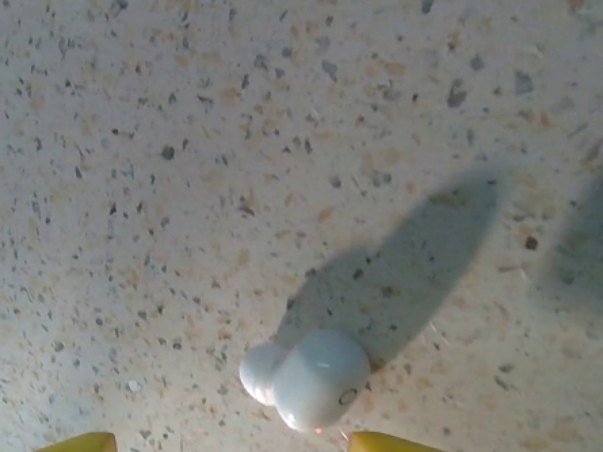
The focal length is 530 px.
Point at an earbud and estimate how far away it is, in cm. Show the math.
Pixel: (313, 380)
Opposite edges: (276, 407), (339, 331)
Size in the image = sqrt((339 - 276)^2 + (407 - 331)^2) = 99 px
Actual size ≈ 2.0 cm
Distance from the camera = focal length * actual size / size in the image = 530 * 2.0 / 99 = 10.7 cm
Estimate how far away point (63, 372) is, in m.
0.16
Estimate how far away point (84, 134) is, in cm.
13.7
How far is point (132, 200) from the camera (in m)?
0.13
